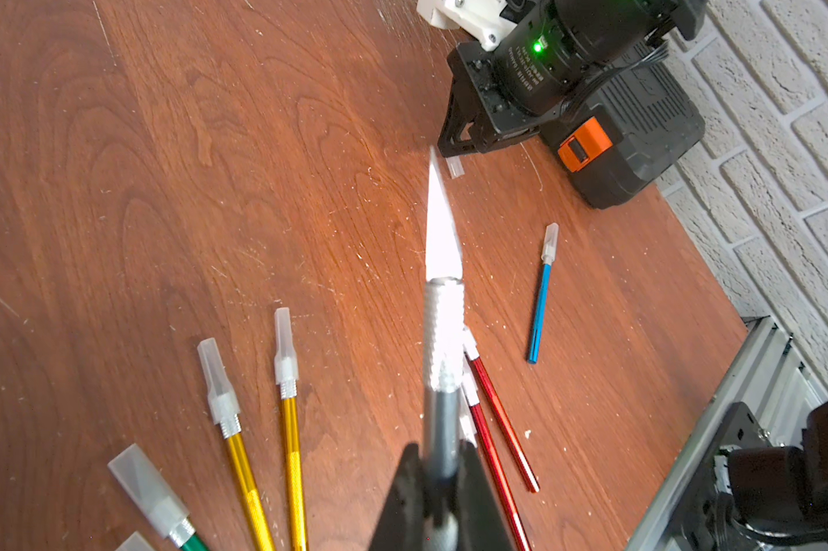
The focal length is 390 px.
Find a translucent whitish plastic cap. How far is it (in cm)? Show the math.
Pixel: (142, 481)
Endpoints: (121, 453), (176, 526)
Apparent span = √((176 - 121)² + (526 - 453)²) = 91 px
Real span ≈ 4.0 cm
Distance from the camera = focal length · real span / apparent span = 390 · 4.0 / 91 = 17.1 cm
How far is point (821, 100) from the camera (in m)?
0.494
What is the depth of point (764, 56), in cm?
52.1
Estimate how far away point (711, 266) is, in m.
0.629
